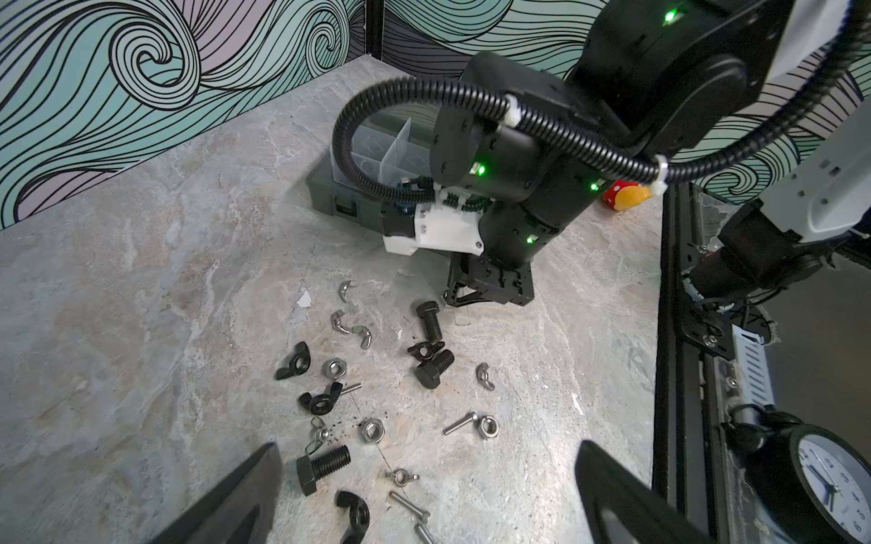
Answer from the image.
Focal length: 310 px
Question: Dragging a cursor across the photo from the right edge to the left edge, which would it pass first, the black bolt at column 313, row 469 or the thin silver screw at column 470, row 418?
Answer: The thin silver screw

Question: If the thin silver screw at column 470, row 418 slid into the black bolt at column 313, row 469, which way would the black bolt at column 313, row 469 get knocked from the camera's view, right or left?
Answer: Left

